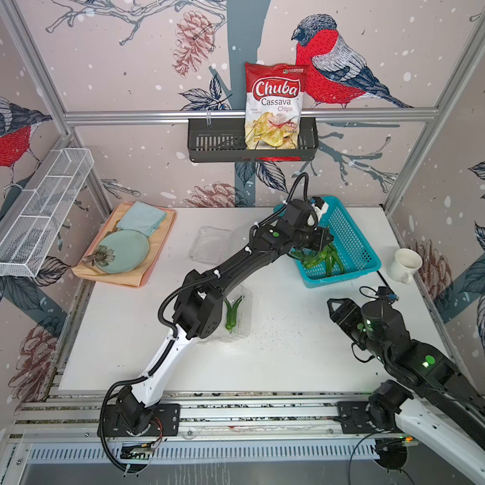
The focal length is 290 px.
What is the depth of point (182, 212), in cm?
122.5
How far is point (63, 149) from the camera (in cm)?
90.6
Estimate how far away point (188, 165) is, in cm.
112.6
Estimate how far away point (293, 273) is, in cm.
100.0
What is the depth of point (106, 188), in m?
1.185
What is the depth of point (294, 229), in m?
0.724
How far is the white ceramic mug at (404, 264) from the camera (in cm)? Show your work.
True size: about 11.1 cm
Edge pixels: (397, 279), (412, 250)
Size in pixels = sqrt((412 - 397)^2 + (279 - 250)^2) = 33 px
Distance = focal length * true size / size in pixels = 290 * 11.1 / 33 = 97.5 cm
